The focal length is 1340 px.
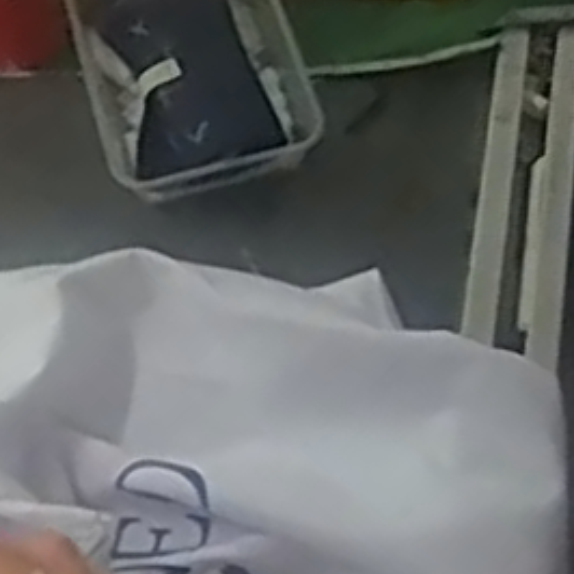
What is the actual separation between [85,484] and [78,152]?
0.20 metres

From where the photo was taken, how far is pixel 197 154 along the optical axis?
2.429ft

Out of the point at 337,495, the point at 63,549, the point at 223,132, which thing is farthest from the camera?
the point at 223,132

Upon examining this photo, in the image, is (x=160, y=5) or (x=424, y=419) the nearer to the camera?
(x=424, y=419)

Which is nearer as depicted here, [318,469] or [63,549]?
[63,549]

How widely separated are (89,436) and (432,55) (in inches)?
12.46

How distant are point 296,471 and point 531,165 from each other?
239mm

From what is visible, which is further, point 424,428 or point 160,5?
point 160,5

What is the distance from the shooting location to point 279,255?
74.8 centimetres

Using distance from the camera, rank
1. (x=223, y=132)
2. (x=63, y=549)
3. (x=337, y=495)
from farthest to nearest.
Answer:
(x=223, y=132) → (x=337, y=495) → (x=63, y=549)

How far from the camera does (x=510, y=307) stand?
0.69 metres

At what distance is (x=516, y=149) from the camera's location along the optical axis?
762mm

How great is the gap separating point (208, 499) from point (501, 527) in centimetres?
13.6

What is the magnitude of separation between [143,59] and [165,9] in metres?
0.03

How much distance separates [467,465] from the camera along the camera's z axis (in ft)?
2.09

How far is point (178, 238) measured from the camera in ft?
2.43

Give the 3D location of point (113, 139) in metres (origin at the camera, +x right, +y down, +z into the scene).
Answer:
(-0.097, -0.083, 0.750)

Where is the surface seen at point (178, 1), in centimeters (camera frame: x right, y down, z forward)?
(-6.5, -17.0, 79.2)

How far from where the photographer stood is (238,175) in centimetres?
75.2

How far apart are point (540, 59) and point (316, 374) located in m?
0.26

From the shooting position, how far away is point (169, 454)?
64.6 cm

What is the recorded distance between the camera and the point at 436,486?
24.92 inches

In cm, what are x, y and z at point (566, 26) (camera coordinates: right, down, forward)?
(16.5, -15.4, 79.1)
